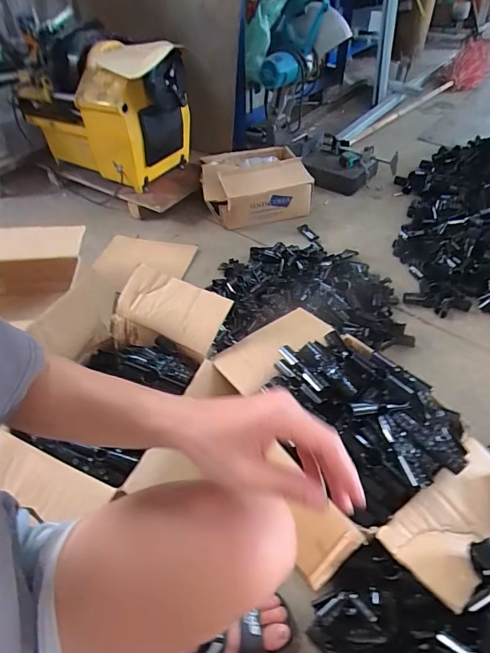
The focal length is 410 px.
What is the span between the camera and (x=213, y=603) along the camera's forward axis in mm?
336

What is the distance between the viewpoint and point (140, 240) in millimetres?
1439

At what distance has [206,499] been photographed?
1.189 ft

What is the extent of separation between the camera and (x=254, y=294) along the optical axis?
3.561 ft

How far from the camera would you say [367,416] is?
0.723 m

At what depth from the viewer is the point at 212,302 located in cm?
90.4

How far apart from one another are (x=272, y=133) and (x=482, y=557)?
5.802 ft

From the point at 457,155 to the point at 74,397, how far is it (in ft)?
5.876

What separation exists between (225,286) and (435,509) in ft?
2.363

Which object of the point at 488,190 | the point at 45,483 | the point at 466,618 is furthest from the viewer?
the point at 488,190

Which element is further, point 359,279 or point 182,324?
point 359,279

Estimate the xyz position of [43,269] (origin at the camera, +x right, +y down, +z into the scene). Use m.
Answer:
(-0.576, -0.163, 1.178)

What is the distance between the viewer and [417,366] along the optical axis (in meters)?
1.026

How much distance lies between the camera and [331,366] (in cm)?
79.4

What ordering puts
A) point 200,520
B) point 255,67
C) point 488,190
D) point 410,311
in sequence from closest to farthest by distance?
point 200,520 → point 410,311 → point 488,190 → point 255,67

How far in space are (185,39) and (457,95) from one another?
1.658 metres

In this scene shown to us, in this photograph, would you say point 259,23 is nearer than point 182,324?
No

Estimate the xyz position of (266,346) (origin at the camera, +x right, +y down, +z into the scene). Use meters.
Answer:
(0.047, 0.044, 0.885)

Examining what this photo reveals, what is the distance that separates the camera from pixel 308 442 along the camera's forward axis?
0.297 m

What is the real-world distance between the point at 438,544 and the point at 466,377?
49.1cm

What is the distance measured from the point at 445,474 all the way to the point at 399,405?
132 millimetres

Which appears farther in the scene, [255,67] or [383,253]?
[255,67]

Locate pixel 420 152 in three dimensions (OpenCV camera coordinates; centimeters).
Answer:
(82.2, -81.3, 192.9)
